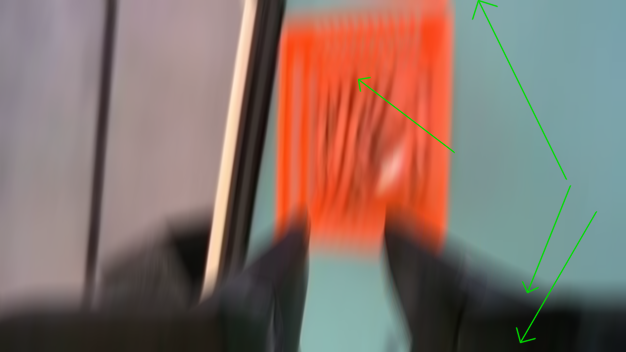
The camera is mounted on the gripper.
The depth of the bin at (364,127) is 26.7 cm.
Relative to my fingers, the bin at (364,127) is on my right.
